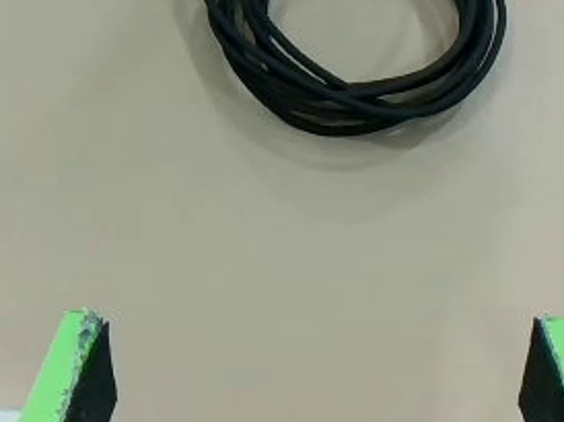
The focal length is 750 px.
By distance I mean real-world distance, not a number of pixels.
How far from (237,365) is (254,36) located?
5.69 inches

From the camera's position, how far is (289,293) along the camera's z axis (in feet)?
0.996

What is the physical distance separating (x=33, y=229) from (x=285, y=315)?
0.364 feet

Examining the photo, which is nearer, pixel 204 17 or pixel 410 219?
pixel 410 219

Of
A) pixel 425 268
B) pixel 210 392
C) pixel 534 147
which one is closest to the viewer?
pixel 210 392

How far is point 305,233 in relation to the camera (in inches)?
12.32

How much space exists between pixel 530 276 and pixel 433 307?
47 mm

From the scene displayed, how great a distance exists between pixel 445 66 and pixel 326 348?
136mm

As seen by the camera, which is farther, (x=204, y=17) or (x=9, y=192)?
(x=204, y=17)

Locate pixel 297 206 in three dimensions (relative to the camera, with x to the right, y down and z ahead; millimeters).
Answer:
(7, -2, 317)

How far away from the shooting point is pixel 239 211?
314 mm

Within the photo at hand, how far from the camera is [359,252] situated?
31.2 cm

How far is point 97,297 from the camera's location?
0.972ft

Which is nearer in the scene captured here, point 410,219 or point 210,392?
point 210,392

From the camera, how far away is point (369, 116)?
12.52 inches

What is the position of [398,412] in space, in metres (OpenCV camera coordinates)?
(0.046, 0.082, 0.291)

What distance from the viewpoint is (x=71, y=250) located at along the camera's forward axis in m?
0.301

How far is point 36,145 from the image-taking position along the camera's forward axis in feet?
1.036

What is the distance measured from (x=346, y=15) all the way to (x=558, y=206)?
137mm

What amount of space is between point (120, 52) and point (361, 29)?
116 mm

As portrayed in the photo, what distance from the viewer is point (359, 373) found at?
0.969 ft

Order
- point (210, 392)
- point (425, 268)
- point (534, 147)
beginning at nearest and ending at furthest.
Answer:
1. point (210, 392)
2. point (425, 268)
3. point (534, 147)

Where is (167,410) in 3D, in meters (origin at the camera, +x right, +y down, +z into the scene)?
(-0.045, 0.079, 0.284)
